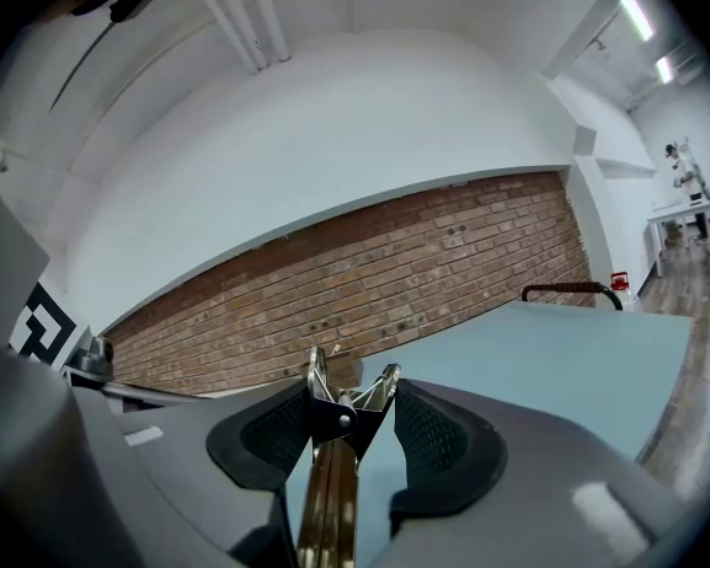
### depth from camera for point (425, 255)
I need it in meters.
0.820

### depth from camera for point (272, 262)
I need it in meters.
0.847

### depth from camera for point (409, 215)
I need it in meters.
0.829

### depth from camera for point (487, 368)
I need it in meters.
0.408

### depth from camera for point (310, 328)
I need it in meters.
0.829

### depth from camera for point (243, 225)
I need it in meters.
0.719

